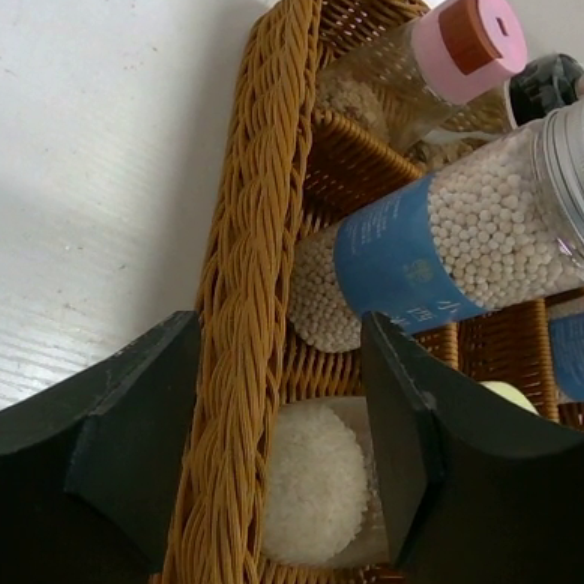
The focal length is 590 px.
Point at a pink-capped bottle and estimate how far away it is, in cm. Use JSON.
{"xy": [406, 81], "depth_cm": 27.9}
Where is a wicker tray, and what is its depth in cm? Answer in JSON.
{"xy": [302, 167], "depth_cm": 23.4}
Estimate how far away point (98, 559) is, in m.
0.077
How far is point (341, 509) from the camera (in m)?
0.223
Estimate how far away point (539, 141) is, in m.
0.183
